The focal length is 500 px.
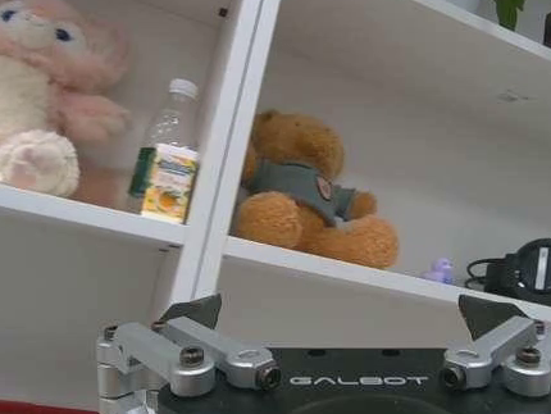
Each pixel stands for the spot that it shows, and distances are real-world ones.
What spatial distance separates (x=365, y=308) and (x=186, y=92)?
42.6 centimetres

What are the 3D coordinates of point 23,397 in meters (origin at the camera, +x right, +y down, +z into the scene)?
(-0.306, 0.233, 0.644)

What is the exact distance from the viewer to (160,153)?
1.699ft

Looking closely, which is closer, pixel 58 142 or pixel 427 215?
pixel 58 142

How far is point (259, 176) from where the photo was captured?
65.9cm

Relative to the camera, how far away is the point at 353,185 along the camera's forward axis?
0.810 meters

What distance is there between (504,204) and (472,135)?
0.142 metres

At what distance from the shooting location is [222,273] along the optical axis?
72.8 centimetres

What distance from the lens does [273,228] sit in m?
0.519

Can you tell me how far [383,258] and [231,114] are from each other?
0.786ft

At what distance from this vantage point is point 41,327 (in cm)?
65.7

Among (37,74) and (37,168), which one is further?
(37,74)

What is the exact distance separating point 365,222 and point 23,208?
0.358m

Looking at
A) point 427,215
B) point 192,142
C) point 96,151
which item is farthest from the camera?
point 427,215

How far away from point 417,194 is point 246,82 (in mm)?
438

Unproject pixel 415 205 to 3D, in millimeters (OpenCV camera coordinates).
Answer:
(240, -2, 841)

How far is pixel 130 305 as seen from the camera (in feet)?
2.264

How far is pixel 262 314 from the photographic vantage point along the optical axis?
739mm

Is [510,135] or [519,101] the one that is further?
[510,135]

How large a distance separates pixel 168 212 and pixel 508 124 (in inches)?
26.16

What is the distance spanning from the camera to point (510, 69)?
0.694 m

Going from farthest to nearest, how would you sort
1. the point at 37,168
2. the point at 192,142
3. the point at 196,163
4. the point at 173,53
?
the point at 173,53
the point at 192,142
the point at 196,163
the point at 37,168

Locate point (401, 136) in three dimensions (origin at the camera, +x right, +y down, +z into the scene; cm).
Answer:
(21.7, -12.1, 84.3)
